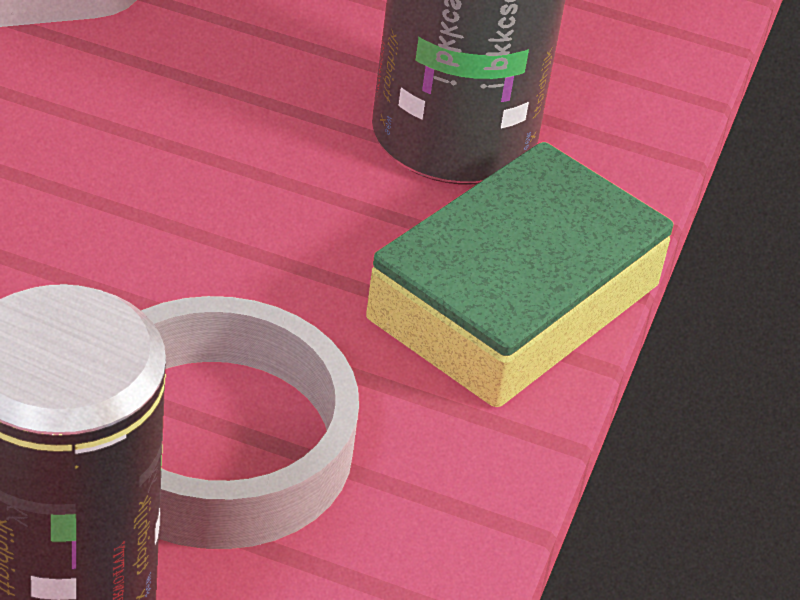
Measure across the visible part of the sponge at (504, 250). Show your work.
True size ≈ 6.8 cm
Opposite edges: (462, 195), (578, 345)
Size in the image = √((578 − 462)² + (345 − 195)²) = 190 px
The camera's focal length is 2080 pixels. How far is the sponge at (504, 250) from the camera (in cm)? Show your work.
Depth = focal length × true size / size in the image = 2080 × 6.8 / 190 = 74.4 cm
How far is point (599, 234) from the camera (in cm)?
74.1
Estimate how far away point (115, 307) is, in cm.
54.2
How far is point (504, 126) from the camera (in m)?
0.783
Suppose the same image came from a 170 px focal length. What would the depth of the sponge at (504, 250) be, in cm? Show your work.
Depth = focal length × true size / size in the image = 170 × 6.8 / 190 = 6.1 cm
